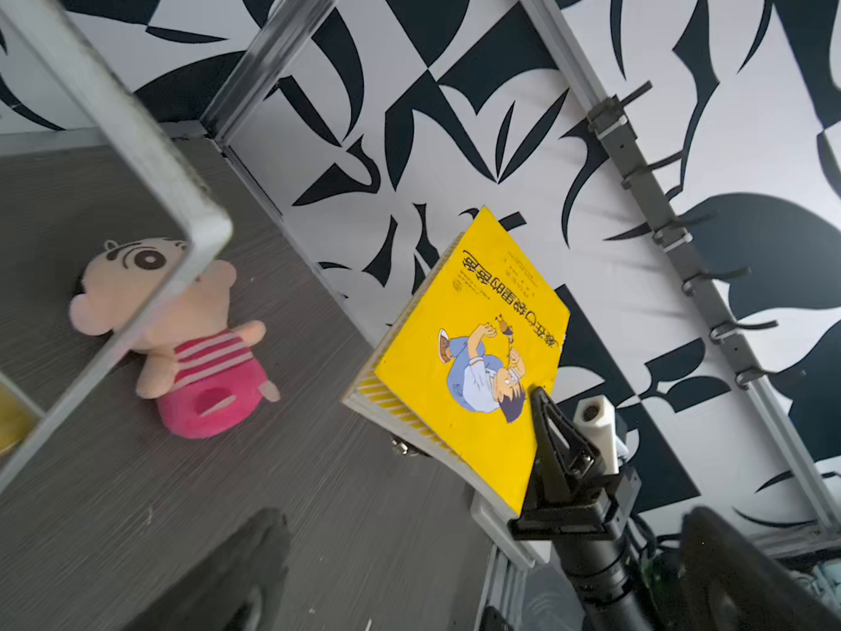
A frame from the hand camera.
Q1. Which of the gripper's sides, right or left, faces away from the pink plush doll from the wrist camera's view?
A1. right

Q2. In the camera image, is it false that the yellow cartoon book isn't on the pink plush doll's right?
A2. yes

